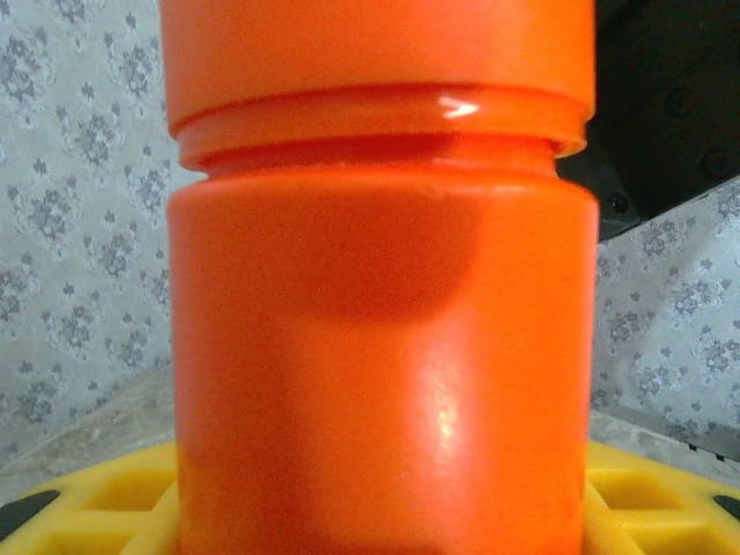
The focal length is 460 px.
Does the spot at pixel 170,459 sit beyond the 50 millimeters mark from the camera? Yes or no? Yes.
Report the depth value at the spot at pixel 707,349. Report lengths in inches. I'd estimate 22.5 inches.
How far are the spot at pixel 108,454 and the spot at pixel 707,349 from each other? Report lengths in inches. Somewhere around 28.2 inches.
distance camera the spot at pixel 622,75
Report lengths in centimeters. It's about 11.1 centimeters away.
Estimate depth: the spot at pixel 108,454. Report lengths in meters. The spot at pixel 108,454 sits about 0.468 meters away.
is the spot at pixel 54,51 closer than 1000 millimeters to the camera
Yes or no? Yes.
